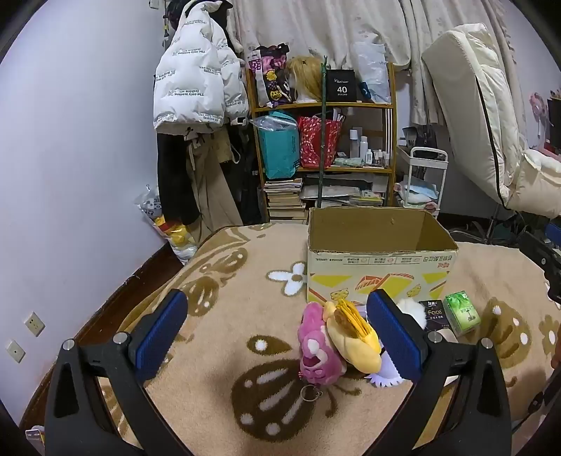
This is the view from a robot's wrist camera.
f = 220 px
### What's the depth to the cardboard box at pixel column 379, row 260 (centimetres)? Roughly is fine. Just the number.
27

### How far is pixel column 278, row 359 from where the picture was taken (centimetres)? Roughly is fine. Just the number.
26

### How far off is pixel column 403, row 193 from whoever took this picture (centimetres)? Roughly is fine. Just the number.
88

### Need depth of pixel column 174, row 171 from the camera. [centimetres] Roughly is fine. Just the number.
91

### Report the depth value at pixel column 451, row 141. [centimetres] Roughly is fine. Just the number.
79

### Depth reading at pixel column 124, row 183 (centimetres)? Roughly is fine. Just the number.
90

